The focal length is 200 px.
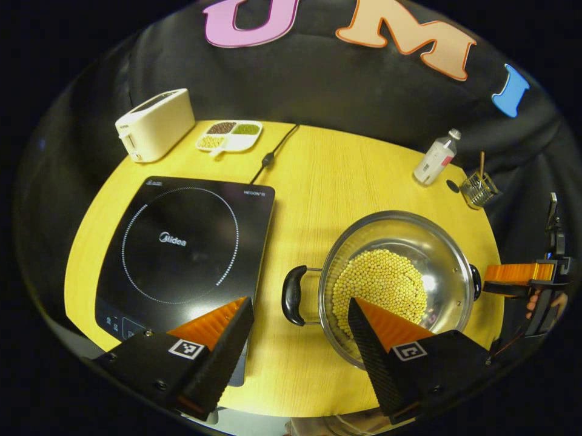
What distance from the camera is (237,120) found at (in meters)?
0.495

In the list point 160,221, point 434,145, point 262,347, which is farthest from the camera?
point 434,145

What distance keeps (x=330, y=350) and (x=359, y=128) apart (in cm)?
57.7

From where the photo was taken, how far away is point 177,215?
0.865ft

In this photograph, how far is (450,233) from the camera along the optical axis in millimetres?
324

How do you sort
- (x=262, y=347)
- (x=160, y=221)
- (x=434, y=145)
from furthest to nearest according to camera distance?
(x=434, y=145), (x=160, y=221), (x=262, y=347)

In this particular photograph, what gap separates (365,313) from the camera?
113 mm

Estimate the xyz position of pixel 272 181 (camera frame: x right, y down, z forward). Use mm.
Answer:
(-37, -82, 374)

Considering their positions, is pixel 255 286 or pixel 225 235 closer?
pixel 255 286

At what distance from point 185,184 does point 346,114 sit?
1.402ft

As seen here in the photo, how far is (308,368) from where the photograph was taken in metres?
0.192

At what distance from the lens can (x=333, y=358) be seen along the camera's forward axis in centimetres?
20.2

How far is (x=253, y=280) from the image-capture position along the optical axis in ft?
0.722

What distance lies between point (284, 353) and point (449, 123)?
2.273 feet

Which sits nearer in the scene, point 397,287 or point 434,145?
point 397,287

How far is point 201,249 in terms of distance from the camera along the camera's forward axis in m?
0.238

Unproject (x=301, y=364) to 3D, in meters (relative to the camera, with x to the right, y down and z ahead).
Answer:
(0.010, 0.232, 0.197)

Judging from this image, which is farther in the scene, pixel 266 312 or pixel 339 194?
pixel 339 194

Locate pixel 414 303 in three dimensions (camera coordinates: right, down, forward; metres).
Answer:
(0.201, 0.159, 0.241)

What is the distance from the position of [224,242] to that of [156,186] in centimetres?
20.0

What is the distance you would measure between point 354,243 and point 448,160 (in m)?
0.326

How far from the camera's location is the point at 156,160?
0.405 m

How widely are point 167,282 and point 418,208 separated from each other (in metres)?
0.484
